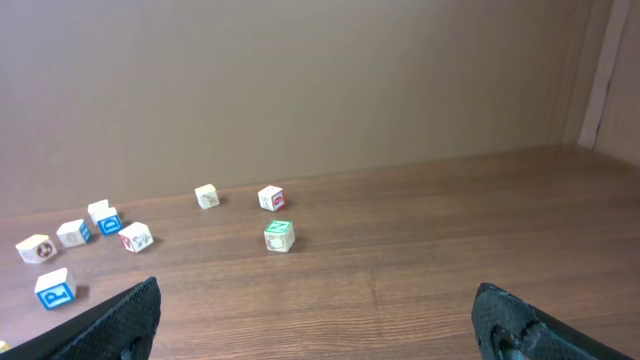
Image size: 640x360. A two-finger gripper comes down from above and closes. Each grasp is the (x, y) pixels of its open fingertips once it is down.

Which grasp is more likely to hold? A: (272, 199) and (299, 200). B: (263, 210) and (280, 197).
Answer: B

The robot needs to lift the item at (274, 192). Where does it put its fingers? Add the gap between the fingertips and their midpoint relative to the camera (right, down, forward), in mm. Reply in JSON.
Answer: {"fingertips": [[252, 202], [292, 204]], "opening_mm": 72, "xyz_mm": [-73, 40, 536]}

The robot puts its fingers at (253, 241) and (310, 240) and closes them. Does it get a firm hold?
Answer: Yes

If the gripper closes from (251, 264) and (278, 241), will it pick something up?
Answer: No

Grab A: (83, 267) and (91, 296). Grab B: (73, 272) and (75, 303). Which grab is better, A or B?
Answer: B

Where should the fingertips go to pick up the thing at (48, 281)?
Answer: [[33, 302], [85, 283]]

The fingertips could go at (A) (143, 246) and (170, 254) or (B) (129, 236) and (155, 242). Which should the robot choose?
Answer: B

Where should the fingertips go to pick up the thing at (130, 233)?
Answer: [[112, 255], [158, 228]]

